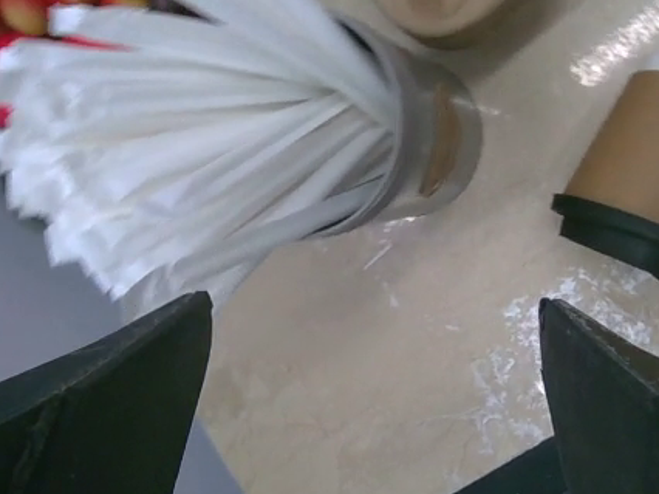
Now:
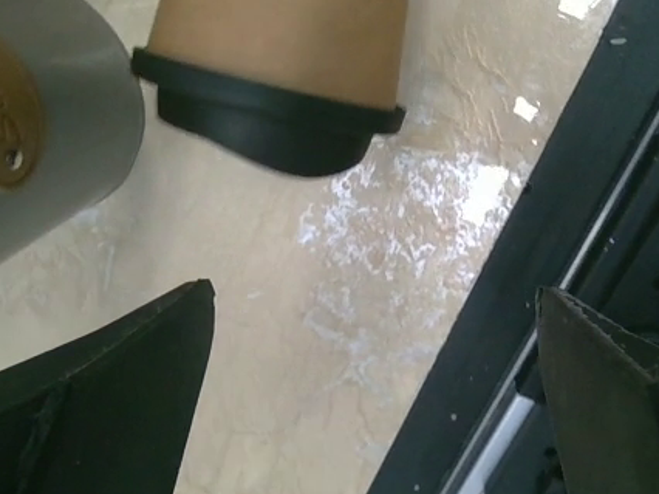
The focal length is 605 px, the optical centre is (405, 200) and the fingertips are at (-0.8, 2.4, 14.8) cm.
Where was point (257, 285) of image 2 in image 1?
[459, 323]
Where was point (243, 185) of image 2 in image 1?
[497, 258]
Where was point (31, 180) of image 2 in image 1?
[428, 197]
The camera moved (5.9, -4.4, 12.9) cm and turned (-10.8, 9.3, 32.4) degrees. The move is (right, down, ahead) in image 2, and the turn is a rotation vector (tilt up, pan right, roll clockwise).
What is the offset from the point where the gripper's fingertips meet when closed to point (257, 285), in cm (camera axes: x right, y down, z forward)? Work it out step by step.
In image 1: (459, 323)
Lens distortion: small
Corrected for the turn = (459, 323) rotated by (10.8, -9.3, -32.4) degrees = (390, 193)
Disparity in x = 390 − 257 = 133 px
Pixels from centre = 390 − 405 = -15 px
Depth = (focal length × move right − pixels from centre × move ahead) ÷ disparity = (605 × 5.9 − (-15) × 12.9) ÷ 133 = (3569.5 − (-193.5)) ÷ 133 = 3763 ÷ 133 = 28.3 cm
Right of the camera = (x − centre x) × depth ÷ focal length = (257 − 405) × 28.3 ÷ 605 = -6.9 cm
Down from the camera = (y − centre y) × depth ÷ focal length = (285 − 200) × 28.3 ÷ 605 = 4.0 cm
From the fingertips = (right, down, depth) − fingertips = (-6.9, 4.0, 28.3) − (-0.8, 2.4, 14.8) = (-6.1, 1.6, 13.5) cm
Would closing now pinch that exact spot? no
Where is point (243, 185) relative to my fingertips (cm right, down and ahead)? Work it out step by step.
In image 1: (497, 258)
Lens distortion: small
Corrected for the turn = (497, 258) rotated by (10.8, -9.3, -32.4) degrees = (388, 118)
Disparity in x = 388 − 243 = 145 px
Pixels from centre = 388 − 405 = -17 px
Depth = (focal length × move right − pixels from centre × move ahead) ÷ disparity = (605 × 5.9 − (-17) × 12.9) ÷ 145 = (3569.5 − (-219.3)) ÷ 145 = 3788.8 ÷ 145 = 26.1 cm
Right of the camera = (x − centre x) × depth ÷ focal length = (243 − 405) × 26.1 ÷ 605 = -7.0 cm
Down from the camera = (y − centre y) × depth ÷ focal length = (185 − 200) × 26.1 ÷ 605 = -0.6 cm
From the fingertips = (right, down, depth) − fingertips = (-7.0, -0.6, 26.1) − (-0.8, 2.4, 14.8) = (-6.2, -3.0, 11.3) cm
Would closing now pinch that exact spot? no
